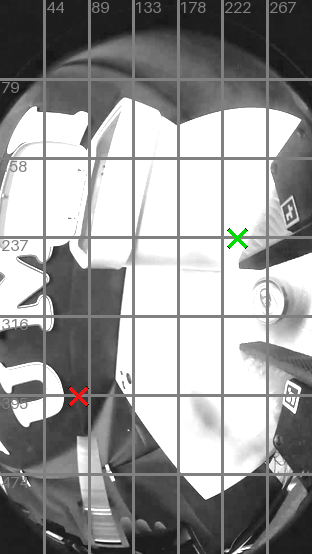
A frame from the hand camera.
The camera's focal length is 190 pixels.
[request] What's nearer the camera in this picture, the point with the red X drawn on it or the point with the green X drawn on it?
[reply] That would be the point with the green X drawn on it.
